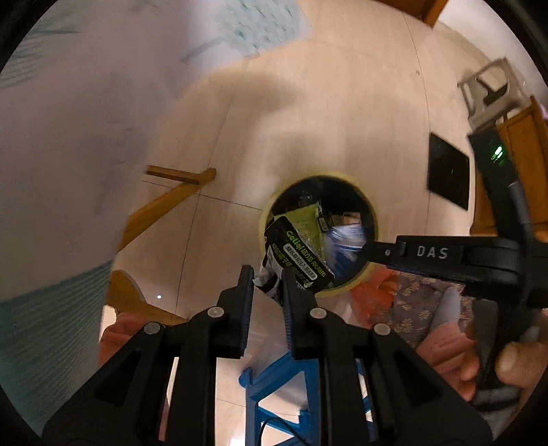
From the camera's point of view, is the spot at pixel x=318, y=43 or the spot at pixel x=259, y=372 farther away? the spot at pixel x=318, y=43
What's the z-distance of the spot at pixel x=384, y=366 from the camera? about 0.049 metres
Give me the depth of the spot at pixel x=383, y=147. about 0.655 metres
Depth of the spot at pixel x=209, y=272 from the viewer? about 0.660 metres
What is the true 3D distance from the spot at pixel x=259, y=372 to the spot at pixel x=318, y=43? about 1.381 metres
How far is the spot at pixel x=385, y=72 from me, looking through this camera? about 0.681 metres
i need the depth for the spot at pixel x=285, y=51 about 0.713 metres
Please determine how far apart the spot at pixel x=383, y=147 and the spot at pixel x=285, y=51 are. about 0.586 metres
